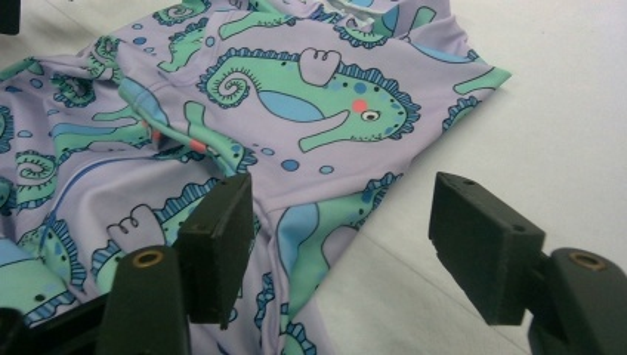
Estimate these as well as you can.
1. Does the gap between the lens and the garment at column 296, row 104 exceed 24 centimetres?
No
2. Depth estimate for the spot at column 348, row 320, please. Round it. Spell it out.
Thirteen centimetres
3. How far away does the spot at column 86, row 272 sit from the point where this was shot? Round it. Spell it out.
Twelve centimetres
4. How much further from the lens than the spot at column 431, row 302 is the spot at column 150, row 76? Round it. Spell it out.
Five centimetres
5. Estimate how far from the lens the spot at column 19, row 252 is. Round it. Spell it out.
Fourteen centimetres
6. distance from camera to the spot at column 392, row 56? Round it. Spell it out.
Seventeen centimetres
